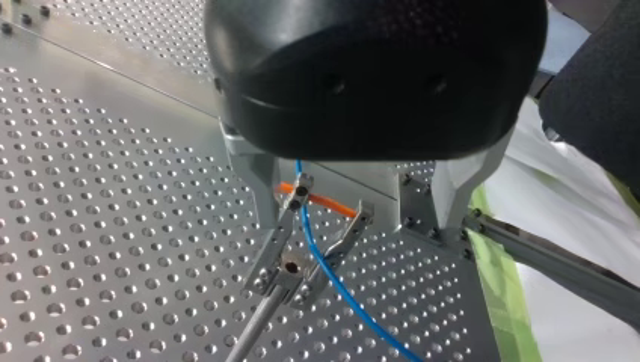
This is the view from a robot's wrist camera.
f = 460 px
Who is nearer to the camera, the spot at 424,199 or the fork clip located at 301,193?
fork clip located at 301,193

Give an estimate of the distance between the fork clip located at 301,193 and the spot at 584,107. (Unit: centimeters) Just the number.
102.5

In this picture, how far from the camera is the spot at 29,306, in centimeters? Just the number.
25.6

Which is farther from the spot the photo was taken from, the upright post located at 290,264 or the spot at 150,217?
spot at 150,217

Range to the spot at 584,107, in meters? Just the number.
0.997

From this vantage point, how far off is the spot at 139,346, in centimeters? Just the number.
26.7

